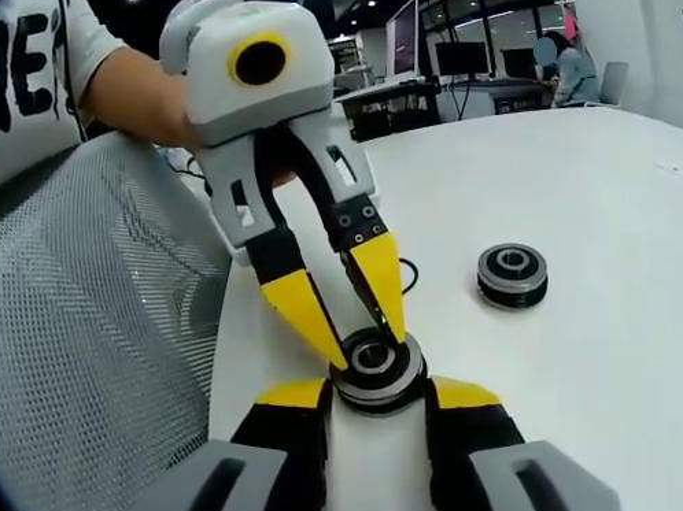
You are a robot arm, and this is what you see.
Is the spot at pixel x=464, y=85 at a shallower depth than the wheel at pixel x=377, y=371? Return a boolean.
False
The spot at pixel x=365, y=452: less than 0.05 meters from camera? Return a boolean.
False
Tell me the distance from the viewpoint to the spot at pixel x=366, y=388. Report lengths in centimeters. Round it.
The depth of the spot at pixel x=366, y=388 is 11 centimeters.
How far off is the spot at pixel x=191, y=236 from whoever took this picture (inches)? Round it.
The spot at pixel x=191, y=236 has a depth from the camera of 10 inches.
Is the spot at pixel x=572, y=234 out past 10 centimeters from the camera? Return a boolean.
True
